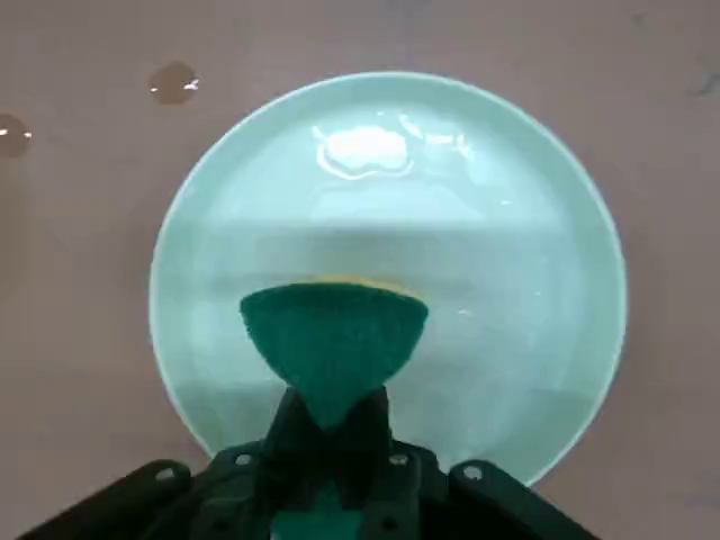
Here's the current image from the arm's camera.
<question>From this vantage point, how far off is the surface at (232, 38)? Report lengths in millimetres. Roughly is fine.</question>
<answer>168</answer>
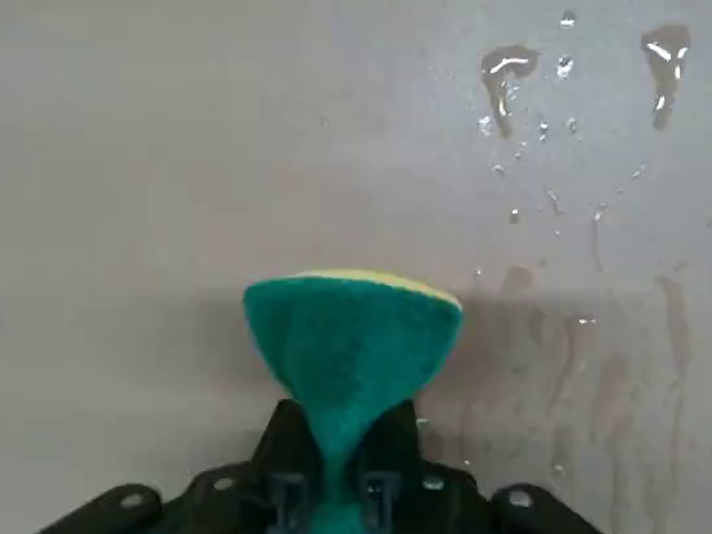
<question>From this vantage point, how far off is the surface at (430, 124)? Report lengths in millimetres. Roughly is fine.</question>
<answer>157</answer>
